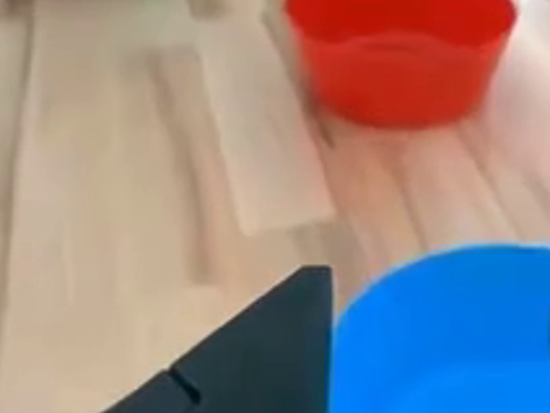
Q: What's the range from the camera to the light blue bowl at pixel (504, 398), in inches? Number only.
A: 11.0
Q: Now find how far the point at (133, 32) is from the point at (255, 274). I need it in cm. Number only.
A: 22.4
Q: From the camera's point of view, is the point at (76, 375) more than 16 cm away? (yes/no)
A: Yes.
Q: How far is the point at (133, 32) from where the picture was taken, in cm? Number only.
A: 50.6
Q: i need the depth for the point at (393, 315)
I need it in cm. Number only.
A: 26.7
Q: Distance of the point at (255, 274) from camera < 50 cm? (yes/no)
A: Yes.
